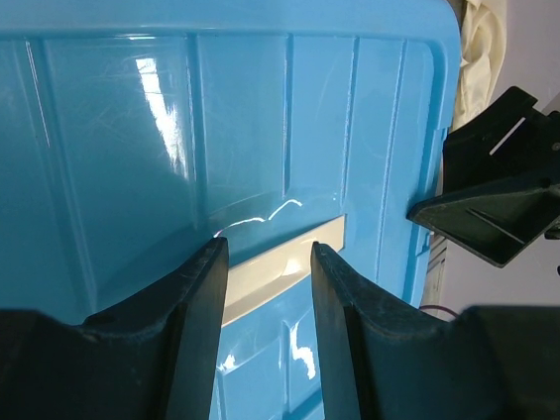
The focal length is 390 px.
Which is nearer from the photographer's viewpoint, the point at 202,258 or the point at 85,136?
the point at 85,136

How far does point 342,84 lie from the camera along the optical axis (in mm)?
165

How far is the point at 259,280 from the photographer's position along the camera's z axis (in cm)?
16.4

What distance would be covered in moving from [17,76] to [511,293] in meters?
0.908

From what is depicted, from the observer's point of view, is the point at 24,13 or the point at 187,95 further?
the point at 187,95

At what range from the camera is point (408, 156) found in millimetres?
230

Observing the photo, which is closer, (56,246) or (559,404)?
(559,404)

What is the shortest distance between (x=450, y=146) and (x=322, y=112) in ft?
0.523

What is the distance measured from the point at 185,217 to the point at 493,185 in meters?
0.205

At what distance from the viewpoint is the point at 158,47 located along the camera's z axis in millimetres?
104

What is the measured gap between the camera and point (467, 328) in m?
0.038

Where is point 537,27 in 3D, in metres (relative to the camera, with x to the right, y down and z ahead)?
(0.402, -0.286, 0.600)

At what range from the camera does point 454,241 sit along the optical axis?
266 millimetres

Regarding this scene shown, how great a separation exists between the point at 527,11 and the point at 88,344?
2.512 ft

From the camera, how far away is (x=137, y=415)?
6.1 cm

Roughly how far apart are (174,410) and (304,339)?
0.459ft

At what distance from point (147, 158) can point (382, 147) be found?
0.436 ft

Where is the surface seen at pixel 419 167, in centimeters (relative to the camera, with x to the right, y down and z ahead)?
(8.9, -2.7, 24.8)

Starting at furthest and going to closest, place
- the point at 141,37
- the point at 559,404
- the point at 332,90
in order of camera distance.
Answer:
the point at 332,90
the point at 141,37
the point at 559,404

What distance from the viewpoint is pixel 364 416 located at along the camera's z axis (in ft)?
0.238

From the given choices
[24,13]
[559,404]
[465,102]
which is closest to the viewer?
[559,404]

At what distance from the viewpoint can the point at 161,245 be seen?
0.125 m

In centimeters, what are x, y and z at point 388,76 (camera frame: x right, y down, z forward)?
(5.3, -6.5, 18.8)
